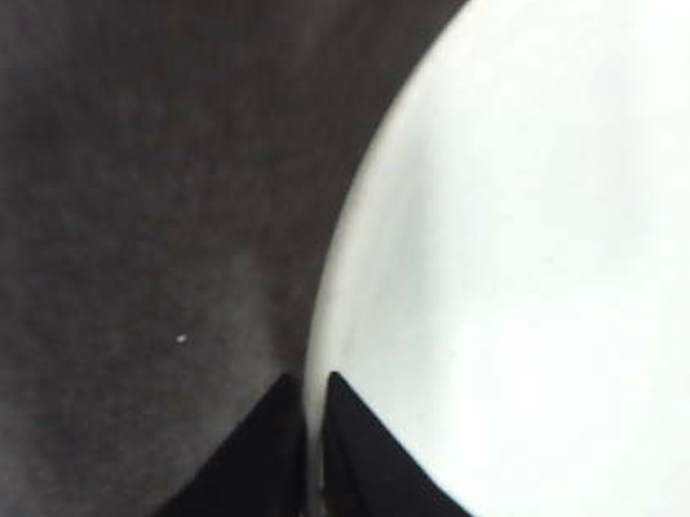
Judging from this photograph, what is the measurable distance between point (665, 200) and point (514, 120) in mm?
42

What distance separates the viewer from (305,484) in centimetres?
11.0

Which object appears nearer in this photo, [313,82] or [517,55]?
[517,55]

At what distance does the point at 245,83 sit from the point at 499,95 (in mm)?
60

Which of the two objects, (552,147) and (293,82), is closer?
(552,147)

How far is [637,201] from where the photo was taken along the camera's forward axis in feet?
0.48

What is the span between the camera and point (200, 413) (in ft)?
0.54

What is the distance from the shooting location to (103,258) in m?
0.16

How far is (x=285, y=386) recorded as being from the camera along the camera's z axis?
0.387 ft

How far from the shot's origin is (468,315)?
0.440 feet

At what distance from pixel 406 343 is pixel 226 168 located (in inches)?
2.31

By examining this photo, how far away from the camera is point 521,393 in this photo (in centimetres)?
14.2

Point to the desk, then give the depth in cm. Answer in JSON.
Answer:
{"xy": [19, 148], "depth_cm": 15.1}

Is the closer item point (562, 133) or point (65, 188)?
point (562, 133)

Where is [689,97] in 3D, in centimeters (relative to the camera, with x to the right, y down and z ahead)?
(6.5, -3.1, 14.5)

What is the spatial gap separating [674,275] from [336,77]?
8.0 cm

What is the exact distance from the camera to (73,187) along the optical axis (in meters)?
0.15

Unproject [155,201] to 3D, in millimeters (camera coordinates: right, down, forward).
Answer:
(-40, -12, 158)
